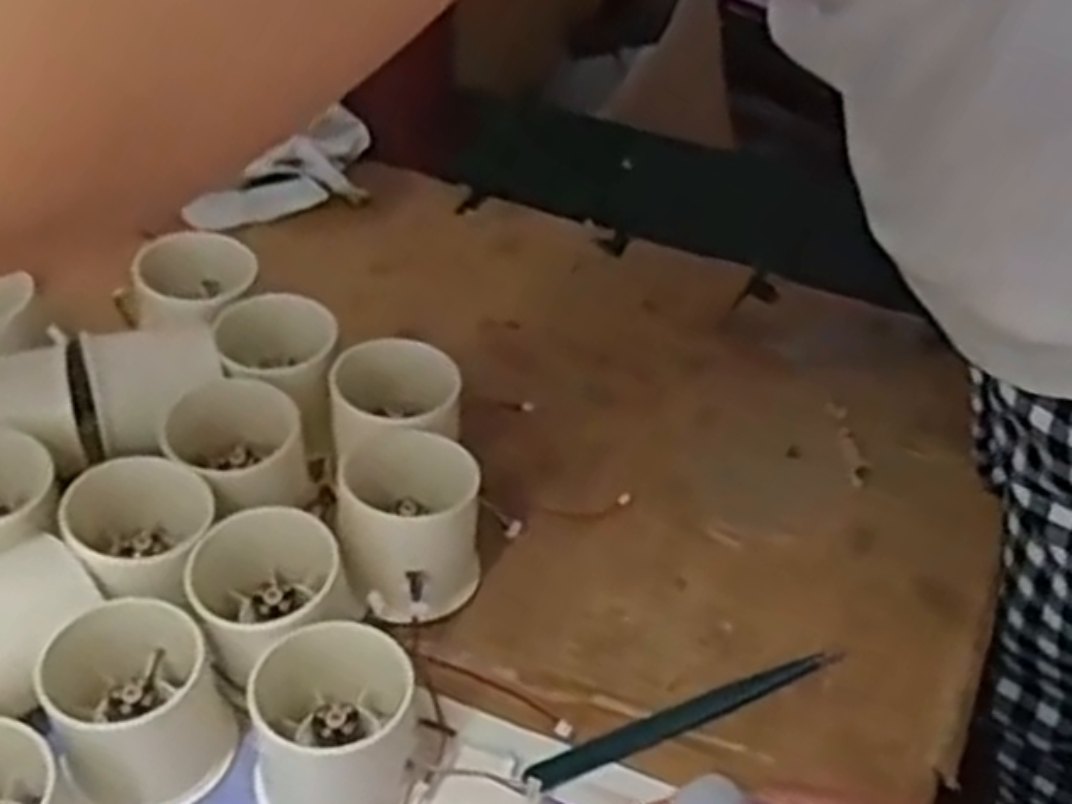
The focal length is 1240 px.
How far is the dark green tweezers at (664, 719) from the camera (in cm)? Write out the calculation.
Edges: (528, 782), (833, 654)
True span across the view ≈ 11.6 cm
Span in the image = √((833 − 528)² + (782 − 654)²) = 331 px
Distance = focal length × true span / span in the image = 1240 × 11.6 / 331 = 43.5 cm
